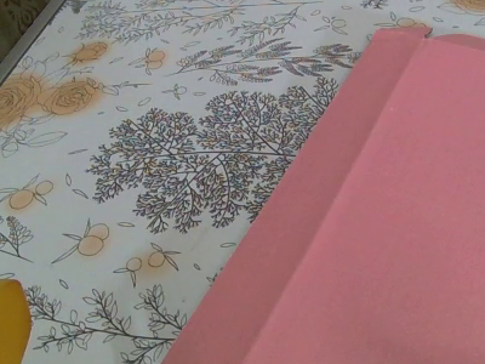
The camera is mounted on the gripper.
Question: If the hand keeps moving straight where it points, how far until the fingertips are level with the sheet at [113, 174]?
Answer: around 118 mm

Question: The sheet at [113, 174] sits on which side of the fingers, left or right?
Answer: left

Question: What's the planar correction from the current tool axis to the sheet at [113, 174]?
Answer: left: 68 mm / down: 44 mm

